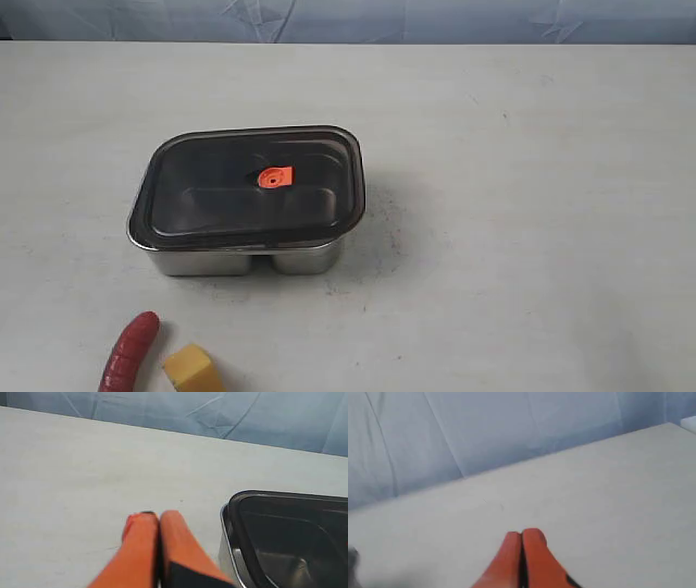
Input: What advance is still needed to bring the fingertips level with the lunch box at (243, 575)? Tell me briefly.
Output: 13.2 cm or so.
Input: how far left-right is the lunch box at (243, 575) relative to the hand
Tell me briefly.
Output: 7.0 cm right, roughly.
